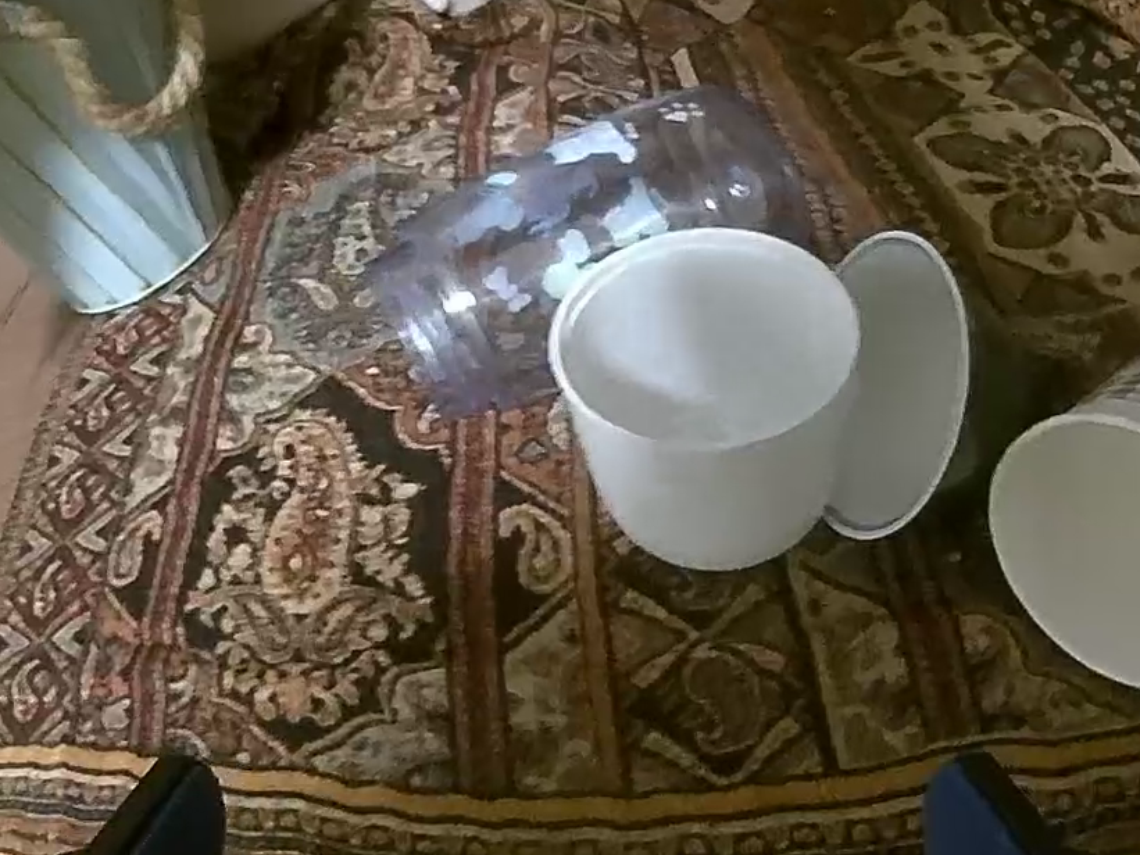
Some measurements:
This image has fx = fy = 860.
the white ribbed plant pot at (100, 211) is the destination; in depth from the camera, the plain white cup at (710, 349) goes farther
Sliding the white ribbed plant pot at (100, 211) over to the plain white cup would move it in the image in this vertical direction: down.
Horizontal move in the image needed to bring the white ribbed plant pot at (100, 211) to the plain white cup: right.
